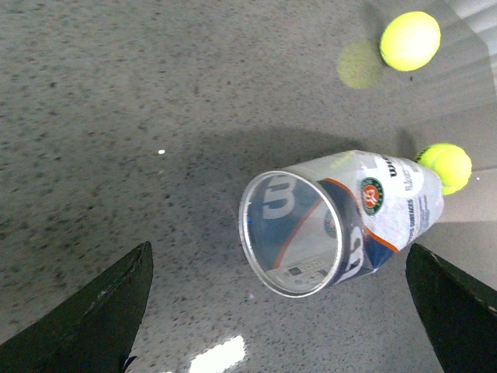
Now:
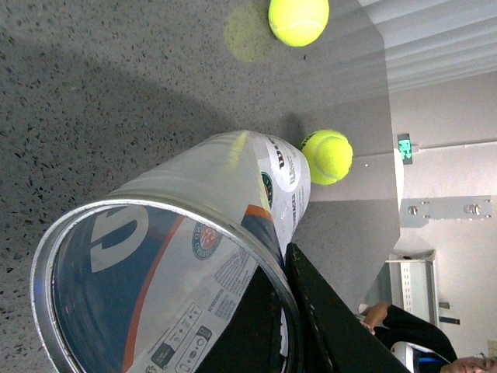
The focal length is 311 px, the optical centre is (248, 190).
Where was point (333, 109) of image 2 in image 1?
[440, 124]
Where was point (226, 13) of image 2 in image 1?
[349, 53]
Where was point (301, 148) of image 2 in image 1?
[417, 161]
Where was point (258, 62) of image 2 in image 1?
[374, 89]
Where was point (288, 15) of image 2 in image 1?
[401, 46]
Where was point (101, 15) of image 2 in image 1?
[276, 71]
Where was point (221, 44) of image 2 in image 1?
[347, 78]
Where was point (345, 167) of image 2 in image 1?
[465, 178]
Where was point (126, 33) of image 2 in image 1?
[290, 80]
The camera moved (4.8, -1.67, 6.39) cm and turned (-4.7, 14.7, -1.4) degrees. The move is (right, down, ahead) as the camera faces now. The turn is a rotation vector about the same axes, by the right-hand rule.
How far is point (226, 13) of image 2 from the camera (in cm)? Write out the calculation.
Same point in image 1: (349, 53)
Lens distortion: small
With the camera's turn undone = (349, 53) rotated by (4.7, -14.7, 1.4) degrees = (272, 31)
Disparity in x = 272 - 226 = 46 px
Pixels from centre = 272 - 248 = 24 px
Depth = (focal length * move right - pixels from centre * move ahead) / disparity = (311 * 4.8 - 24 * 6.39) / 46 = (1492.8 - 153.36) / 46 = 1339.44 / 46 = 29.1 cm
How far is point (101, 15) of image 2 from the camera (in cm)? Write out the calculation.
Same point in image 1: (276, 71)
Lens distortion: small
With the camera's turn undone = (276, 71) rotated by (4.7, -14.7, 1.4) degrees = (199, 39)
Disparity in x = 199 - 101 = 98 px
Pixels from centre = 199 - 248 = -49 px
Depth = (focal length * move right - pixels from centre * move ahead) / disparity = (311 * 4.8 - (-49) * 6.39) / 98 = (1492.8 - (-313.11)) / 98 = 1805.91 / 98 = 18.4 cm
